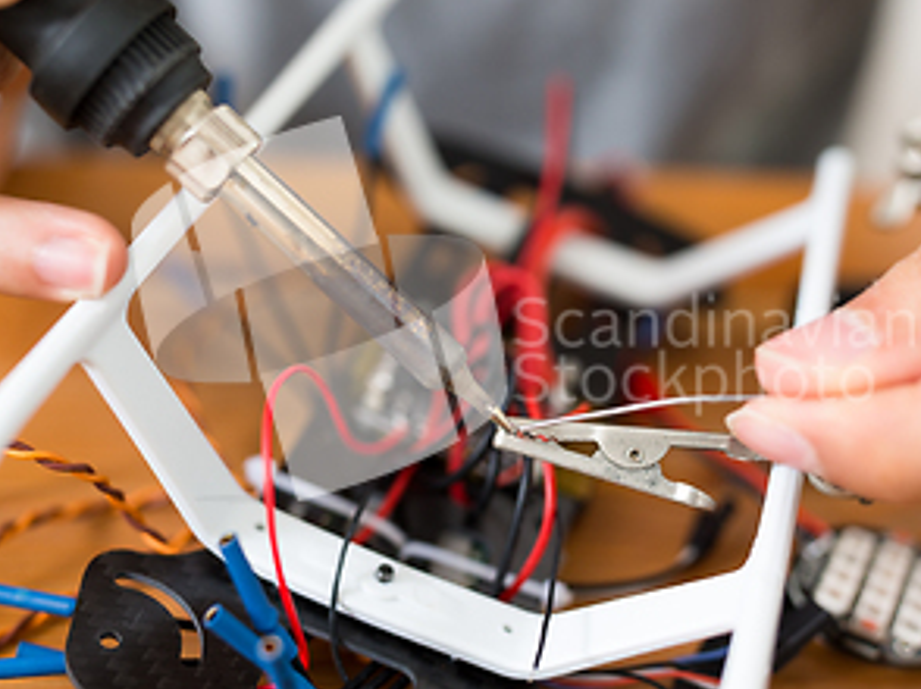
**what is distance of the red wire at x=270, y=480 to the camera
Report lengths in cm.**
21.4

